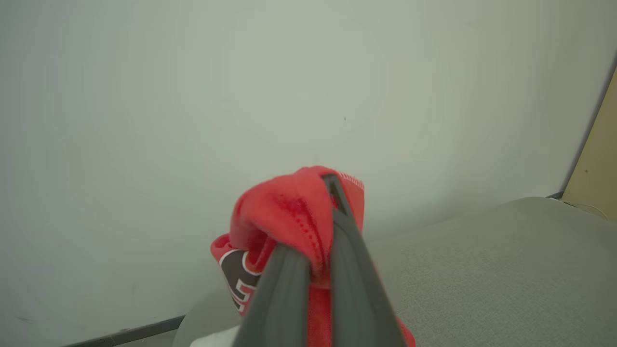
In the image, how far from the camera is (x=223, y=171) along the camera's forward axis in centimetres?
58.4

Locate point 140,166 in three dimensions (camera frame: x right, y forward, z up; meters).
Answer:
(-0.365, 0.519, 0.012)

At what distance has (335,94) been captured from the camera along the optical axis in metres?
0.591

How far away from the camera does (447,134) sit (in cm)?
77.1

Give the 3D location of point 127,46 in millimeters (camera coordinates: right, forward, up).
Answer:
(-328, 427, 230)

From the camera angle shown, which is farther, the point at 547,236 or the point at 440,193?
the point at 440,193

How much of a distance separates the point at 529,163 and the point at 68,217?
1.578 meters

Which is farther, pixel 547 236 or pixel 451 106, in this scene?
pixel 451 106

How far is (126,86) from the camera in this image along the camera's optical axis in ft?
1.480

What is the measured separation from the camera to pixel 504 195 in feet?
3.436

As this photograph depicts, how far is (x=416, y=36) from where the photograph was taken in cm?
59.5

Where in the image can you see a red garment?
(284,212)

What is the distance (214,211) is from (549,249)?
752 mm

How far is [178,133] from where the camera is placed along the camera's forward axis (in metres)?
0.516

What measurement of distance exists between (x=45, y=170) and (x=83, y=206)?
0.099m

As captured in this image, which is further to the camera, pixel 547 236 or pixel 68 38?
pixel 547 236

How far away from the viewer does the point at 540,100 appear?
79.1cm

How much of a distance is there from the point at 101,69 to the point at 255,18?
0.991 feet

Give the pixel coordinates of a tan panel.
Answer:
(596,159)
